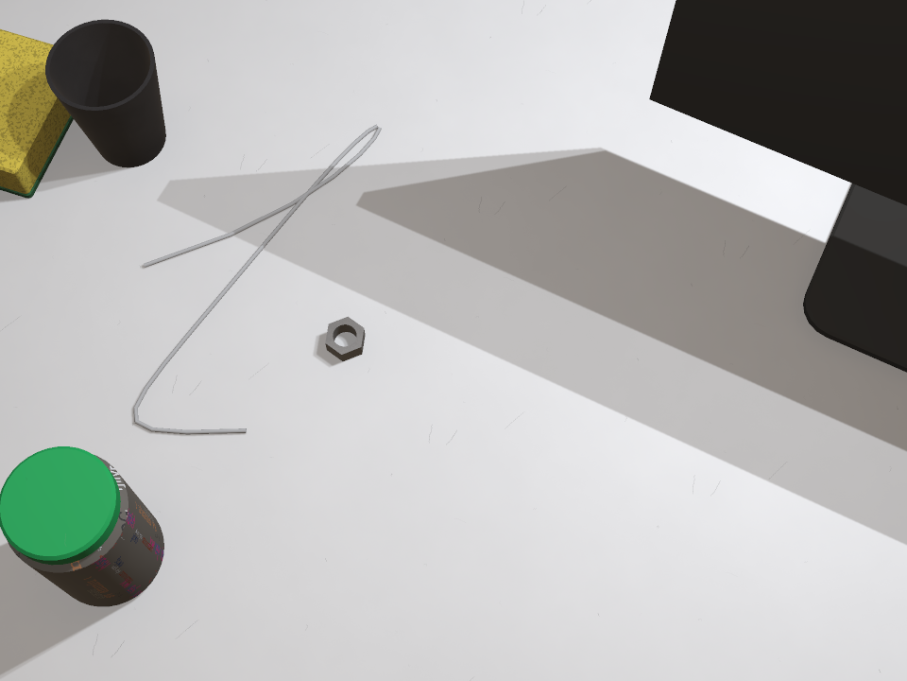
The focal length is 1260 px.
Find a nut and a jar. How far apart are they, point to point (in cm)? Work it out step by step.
Nut: at (339, 329), depth ~ 89.9 cm
Jar: at (80, 526), depth ~ 71.8 cm
Offset across the image ~ 17.4 cm
Depth offset = 89.9 - 71.8 = 18.1 cm
Distance = sqrt(offset across the image**2 + depth offset**2) = sqrt(17.4**2 + 18.1**2) = 25.1 cm
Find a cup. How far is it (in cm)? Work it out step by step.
Location: (106, 78)
Edge pixels: (72, 28), (163, 147)
Span in the image = sqrt((163 - 72)**2 + (147 - 28)**2) = 150 px
Real span ~ 10.8 cm
Distance = focal length * real span / span in the image = 1260 * 10.8 / 150 = 90.7 cm
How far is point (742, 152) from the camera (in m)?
0.967
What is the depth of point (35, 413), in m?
0.881
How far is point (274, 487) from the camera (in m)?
0.861
